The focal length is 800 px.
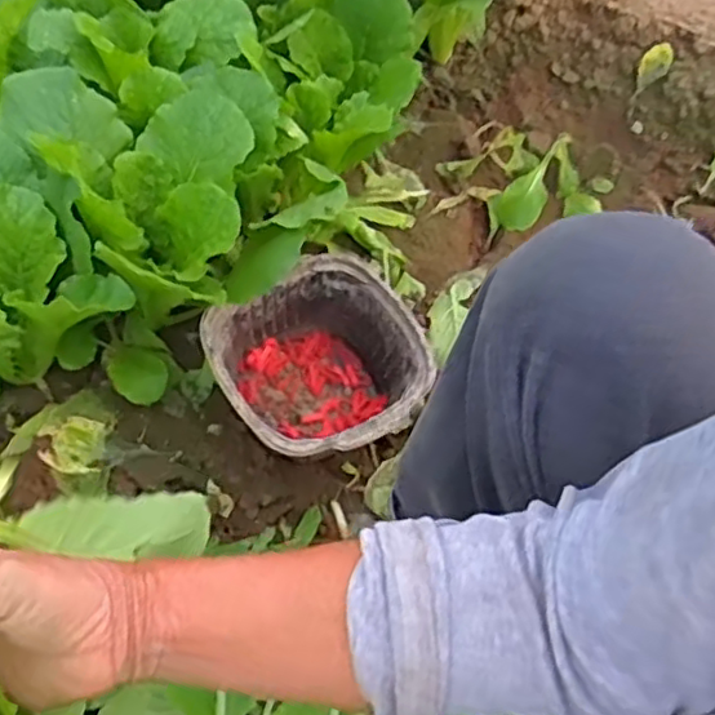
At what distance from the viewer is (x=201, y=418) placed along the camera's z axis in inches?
31.43

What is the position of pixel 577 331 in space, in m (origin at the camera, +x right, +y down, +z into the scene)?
(0.102, -0.012, 0.373)

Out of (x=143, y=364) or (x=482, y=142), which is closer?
(x=143, y=364)

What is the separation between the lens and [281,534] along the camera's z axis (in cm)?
74.9

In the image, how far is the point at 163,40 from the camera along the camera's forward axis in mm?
778

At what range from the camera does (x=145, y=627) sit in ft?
1.194

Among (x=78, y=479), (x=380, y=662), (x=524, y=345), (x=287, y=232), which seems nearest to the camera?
(x=380, y=662)

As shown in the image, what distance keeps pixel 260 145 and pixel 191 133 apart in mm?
63

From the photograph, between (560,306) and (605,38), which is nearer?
(560,306)

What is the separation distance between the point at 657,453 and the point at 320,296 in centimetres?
51.8

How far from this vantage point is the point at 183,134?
2.298 ft

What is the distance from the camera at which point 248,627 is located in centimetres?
36.5

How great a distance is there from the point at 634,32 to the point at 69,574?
93.5cm

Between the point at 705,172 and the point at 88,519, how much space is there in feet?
2.727

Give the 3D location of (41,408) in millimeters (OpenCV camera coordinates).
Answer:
(-315, 51, 781)

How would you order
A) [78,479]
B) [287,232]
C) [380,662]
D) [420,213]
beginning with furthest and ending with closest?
[420,213]
[78,479]
[287,232]
[380,662]

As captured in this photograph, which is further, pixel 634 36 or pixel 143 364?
pixel 634 36

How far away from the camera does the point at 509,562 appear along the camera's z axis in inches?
14.31

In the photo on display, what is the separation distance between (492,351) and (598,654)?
0.161 metres

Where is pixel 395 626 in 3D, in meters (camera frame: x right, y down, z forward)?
(0.017, 0.121, 0.358)

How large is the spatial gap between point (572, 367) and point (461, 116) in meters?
0.701

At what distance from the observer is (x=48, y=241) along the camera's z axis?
2.217 feet

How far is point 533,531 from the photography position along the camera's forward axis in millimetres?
371
